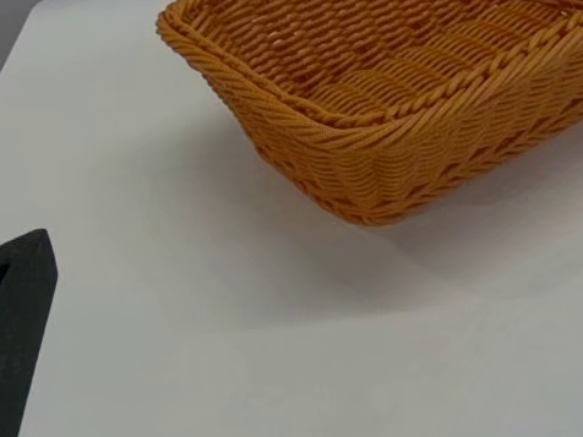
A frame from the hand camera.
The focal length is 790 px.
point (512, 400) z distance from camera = 32 cm
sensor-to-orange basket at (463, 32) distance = 53 cm
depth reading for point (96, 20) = 66 cm
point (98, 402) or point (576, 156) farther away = Point (576, 156)
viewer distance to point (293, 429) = 33 cm
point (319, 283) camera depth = 40 cm
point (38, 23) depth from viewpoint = 68 cm
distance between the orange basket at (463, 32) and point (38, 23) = 36 cm
